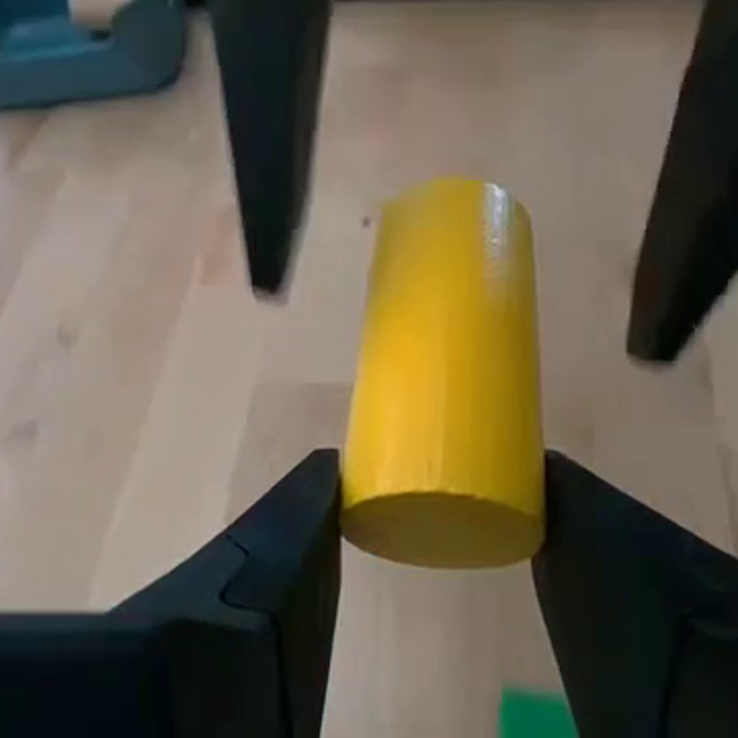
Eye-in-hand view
How far away does the cylinder sit from the point where this was shot in centimeters? Just the number. Answer: 8.9
Do you know how wide the cylinder is in centimeters? Just the number. Answer: 2.6
The cylinder, length end to end in centimeters? Just the number. Answer: 6.2
